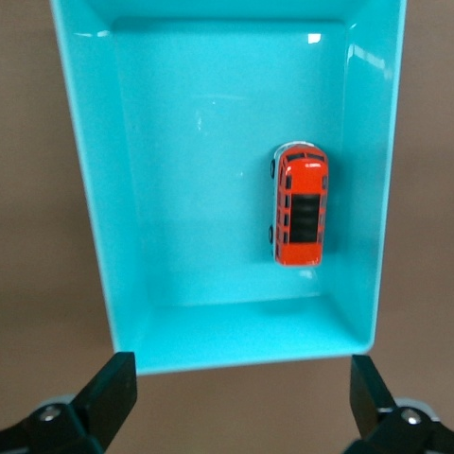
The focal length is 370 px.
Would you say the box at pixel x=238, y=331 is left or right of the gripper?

left

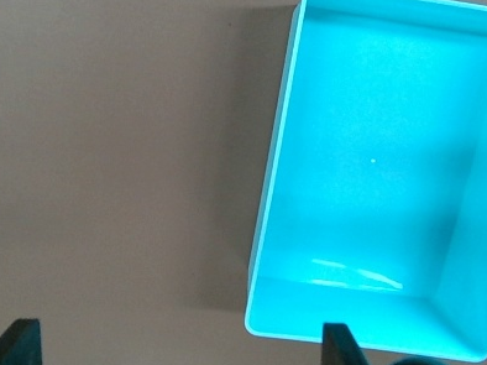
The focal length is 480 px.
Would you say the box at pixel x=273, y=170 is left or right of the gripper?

right

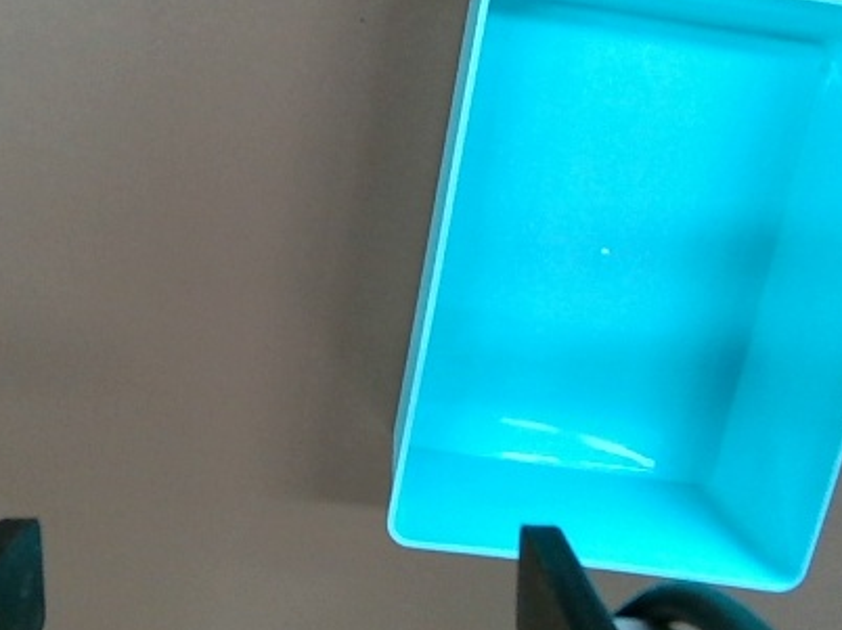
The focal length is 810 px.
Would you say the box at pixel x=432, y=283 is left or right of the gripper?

right

